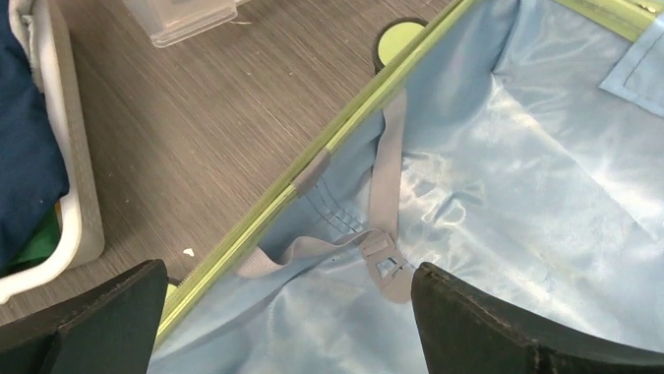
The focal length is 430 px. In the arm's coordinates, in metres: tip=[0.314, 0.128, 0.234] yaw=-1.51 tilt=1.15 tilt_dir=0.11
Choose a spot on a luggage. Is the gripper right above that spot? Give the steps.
Luggage: at (512, 164)
Going straight down, the gripper lands at: (314, 308)
Gap right in the picture ≈ 0.167 m
Gap up in the picture ≈ 0.117 m
Picture right, in the arm's axes = (cos(yaw), sin(yaw)) = (cos(-1.51), sin(-1.51)) = (0.061, -0.998)
Picture up, in the arm's axes = (-sin(yaw), cos(yaw)) = (0.998, 0.061)
Move = gap right × picture right + gap up × picture up = 0.167 × (0.061, -0.998) + 0.117 × (0.998, 0.061) = (0.127, -0.160) m
Target = tip + move = (0.314, 0.128) + (0.127, -0.160) = (0.441, -0.032) m
Length of the move = √(0.127² + (-0.160)²) = 0.204 m
Lined up (within 0.02 m)? 0.204 ≥ 0.02, so no
